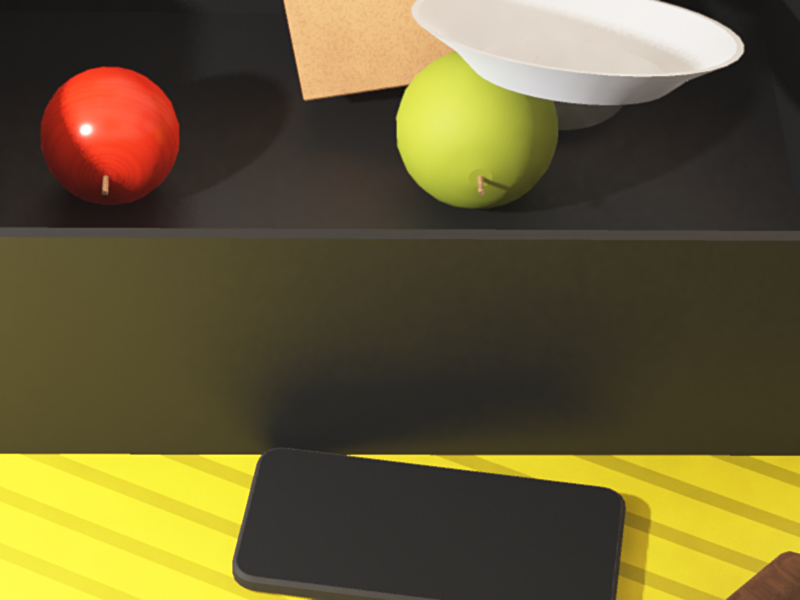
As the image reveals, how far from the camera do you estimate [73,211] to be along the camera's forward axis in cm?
116.2

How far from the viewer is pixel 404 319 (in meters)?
1.009

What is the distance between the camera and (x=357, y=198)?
1173 mm

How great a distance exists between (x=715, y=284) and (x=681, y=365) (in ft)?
0.148

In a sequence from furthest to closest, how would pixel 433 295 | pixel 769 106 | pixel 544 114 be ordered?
pixel 769 106, pixel 544 114, pixel 433 295

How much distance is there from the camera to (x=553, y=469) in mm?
1058

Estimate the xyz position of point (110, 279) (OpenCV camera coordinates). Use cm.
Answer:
(-11.1, -0.8, 99.1)

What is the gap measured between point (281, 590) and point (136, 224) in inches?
8.82

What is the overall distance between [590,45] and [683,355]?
0.604 ft

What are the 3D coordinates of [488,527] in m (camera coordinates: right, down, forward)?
(0.035, 0.090, 1.024)

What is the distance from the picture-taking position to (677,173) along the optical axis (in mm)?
1191

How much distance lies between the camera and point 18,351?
1.016 m

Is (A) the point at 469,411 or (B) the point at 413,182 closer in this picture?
(A) the point at 469,411

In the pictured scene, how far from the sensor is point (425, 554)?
1.013 metres

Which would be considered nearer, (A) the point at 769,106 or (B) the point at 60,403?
(B) the point at 60,403

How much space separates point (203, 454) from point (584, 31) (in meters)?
0.264

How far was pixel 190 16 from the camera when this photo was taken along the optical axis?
1.268m
